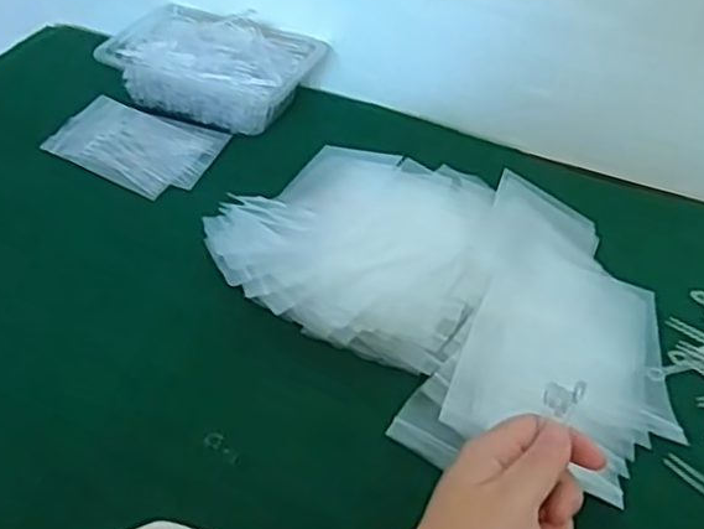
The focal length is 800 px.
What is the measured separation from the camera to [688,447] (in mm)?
492

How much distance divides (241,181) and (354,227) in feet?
0.424

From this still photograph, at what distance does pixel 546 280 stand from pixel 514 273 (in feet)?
0.073

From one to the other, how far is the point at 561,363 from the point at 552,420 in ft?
0.344

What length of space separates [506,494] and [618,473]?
12.4cm

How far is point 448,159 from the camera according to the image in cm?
66.7

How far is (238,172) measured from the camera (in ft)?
2.113

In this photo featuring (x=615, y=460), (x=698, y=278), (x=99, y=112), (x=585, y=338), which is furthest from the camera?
(x=99, y=112)

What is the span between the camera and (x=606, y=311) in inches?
21.52

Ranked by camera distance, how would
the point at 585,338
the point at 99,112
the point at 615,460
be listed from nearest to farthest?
the point at 615,460 < the point at 585,338 < the point at 99,112

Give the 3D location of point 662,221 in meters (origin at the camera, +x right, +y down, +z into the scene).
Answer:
(0.237, -0.036, 0.647)

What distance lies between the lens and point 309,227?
1.834ft

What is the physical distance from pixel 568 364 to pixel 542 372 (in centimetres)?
2.1

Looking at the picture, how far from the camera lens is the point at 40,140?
654 millimetres

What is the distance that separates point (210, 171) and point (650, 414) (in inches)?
14.18

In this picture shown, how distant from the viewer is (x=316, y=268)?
0.527 meters

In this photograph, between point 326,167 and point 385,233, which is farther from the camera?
point 326,167

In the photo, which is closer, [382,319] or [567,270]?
[382,319]

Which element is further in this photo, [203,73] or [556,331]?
[203,73]

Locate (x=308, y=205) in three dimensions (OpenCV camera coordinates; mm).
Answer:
(-33, -44, 581)

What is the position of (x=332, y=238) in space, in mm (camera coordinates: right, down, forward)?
(-15, -19, 548)

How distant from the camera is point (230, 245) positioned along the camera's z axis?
551mm

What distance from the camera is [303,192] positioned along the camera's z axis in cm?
59.8
